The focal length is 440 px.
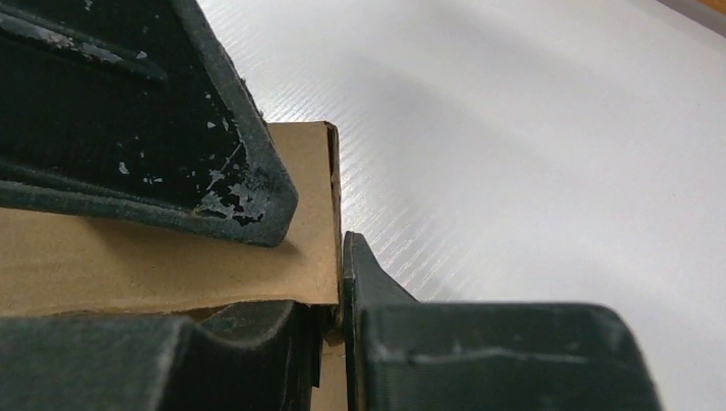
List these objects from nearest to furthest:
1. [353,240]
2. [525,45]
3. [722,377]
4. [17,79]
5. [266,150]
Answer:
1. [17,79]
2. [266,150]
3. [353,240]
4. [722,377]
5. [525,45]

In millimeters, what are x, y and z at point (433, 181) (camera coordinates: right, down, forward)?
(34, -12, 217)

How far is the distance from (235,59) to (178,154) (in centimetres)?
18.9

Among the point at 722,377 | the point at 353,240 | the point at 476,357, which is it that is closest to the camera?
the point at 476,357

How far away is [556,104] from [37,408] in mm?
257

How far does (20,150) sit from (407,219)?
16.1 cm

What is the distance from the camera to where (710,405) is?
18.0 centimetres

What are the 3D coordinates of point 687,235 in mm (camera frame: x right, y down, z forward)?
(155, 14, 212)

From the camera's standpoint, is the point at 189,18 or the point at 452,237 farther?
the point at 452,237

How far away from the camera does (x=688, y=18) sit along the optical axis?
10.81 inches

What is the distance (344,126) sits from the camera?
228 mm

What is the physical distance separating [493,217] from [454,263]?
31 millimetres

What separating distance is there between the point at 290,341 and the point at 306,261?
2.8 cm

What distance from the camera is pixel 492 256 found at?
20.2 centimetres

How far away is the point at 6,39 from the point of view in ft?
0.186

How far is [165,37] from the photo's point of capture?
66 millimetres

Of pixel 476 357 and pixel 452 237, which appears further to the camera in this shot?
pixel 452 237

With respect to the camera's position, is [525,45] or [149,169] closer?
[149,169]

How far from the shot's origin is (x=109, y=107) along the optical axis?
0.067m

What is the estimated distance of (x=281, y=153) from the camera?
10.9cm

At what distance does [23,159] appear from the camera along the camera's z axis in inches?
2.54

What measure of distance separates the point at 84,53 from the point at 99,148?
1.5 cm

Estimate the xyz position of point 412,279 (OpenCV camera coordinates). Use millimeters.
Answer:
(21, 32, 196)
